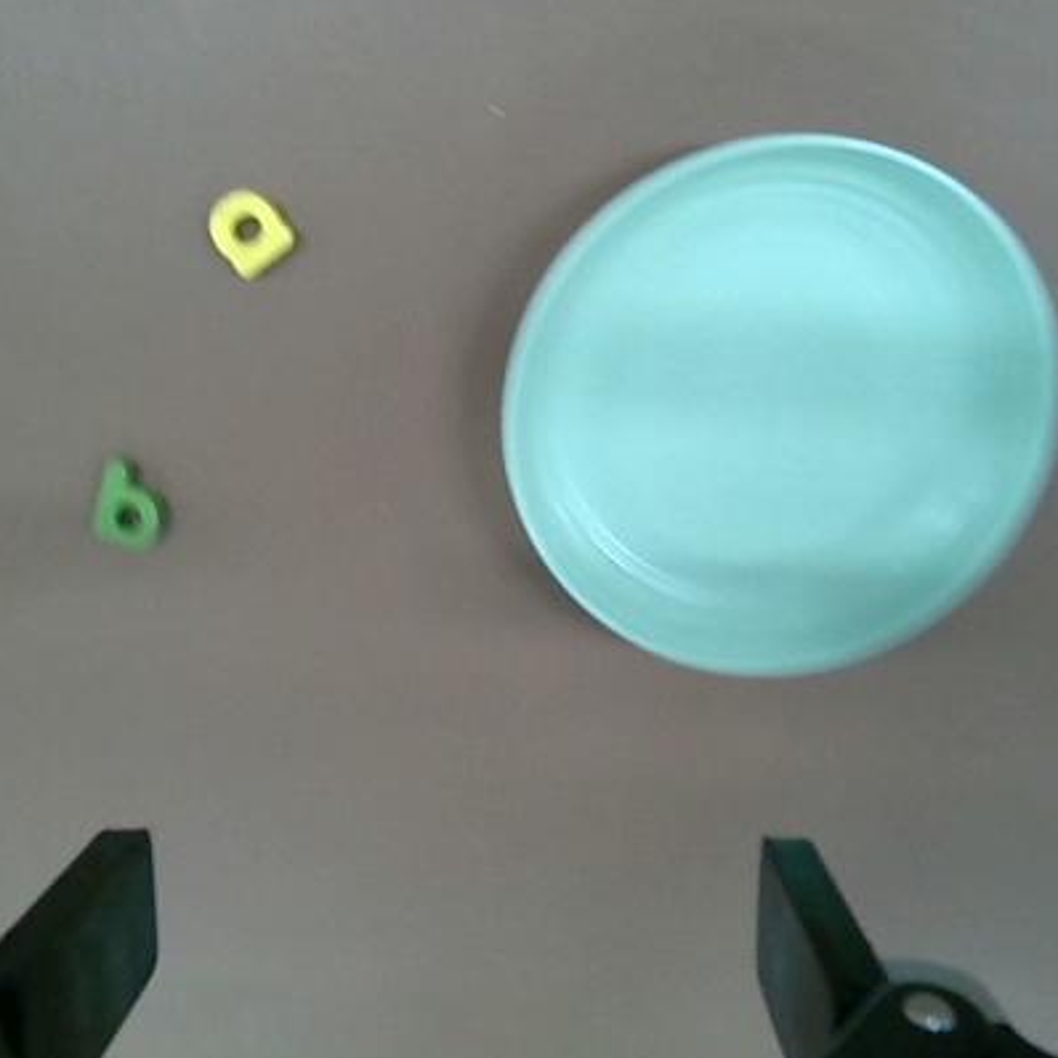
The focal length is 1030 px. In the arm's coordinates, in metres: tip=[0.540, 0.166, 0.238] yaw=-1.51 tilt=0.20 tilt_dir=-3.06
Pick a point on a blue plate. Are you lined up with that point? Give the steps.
Blue plate: at (782, 389)
Spot straight below the gripper: (495, 446)
Gap right in the picture ~ 0.107 m
Gap up in the picture ~ 0.024 m
Picture right, in the arm's axes = (cos(yaw), sin(yaw)) = (cos(-1.51), sin(-1.51)) = (0.061, -0.998)
Picture up, in the arm's axes = (-sin(yaw), cos(yaw)) = (0.998, 0.061)
Move = gap right * picture right + gap up * picture up = 0.107 * (0.061, -0.998) + 0.024 * (0.998, 0.061) = (0.030, -0.105) m
Target = tip + move = (0.540, 0.166) + (0.030, -0.105) = (0.570, 0.061) m
Length of the move = sqrt(0.030**2 + (-0.105)**2) = 0.109 m
Lined up (within 0.02 m)? 0.109 >= 0.02, so no
